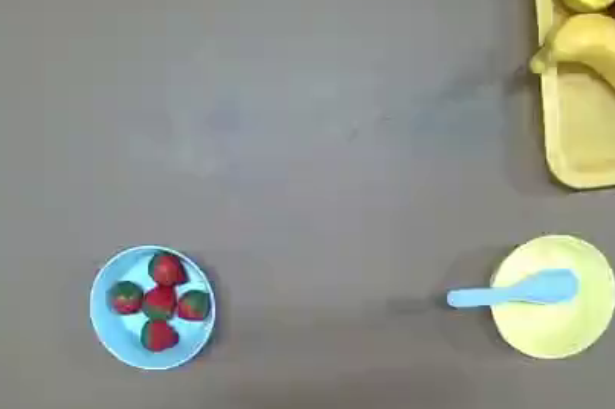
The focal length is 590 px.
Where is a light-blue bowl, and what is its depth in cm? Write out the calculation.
Position in the image: (101, 315)
Edge pixels: (89, 308), (217, 308)
Size in the image = 217 − 89 = 128 px
Real size ≈ 12.2 cm
Depth = focal length × real size / size in the image = 590 × 12.2 / 128 = 56.2 cm
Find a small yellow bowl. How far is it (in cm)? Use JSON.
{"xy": [571, 328], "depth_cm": 57.9}
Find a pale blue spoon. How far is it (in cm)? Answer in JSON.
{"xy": [510, 292], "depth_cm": 55.9}
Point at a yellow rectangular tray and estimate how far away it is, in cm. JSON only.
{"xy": [559, 128], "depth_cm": 55.2}
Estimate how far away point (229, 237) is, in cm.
59.7
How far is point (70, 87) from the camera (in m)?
0.577
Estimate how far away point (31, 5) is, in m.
0.566
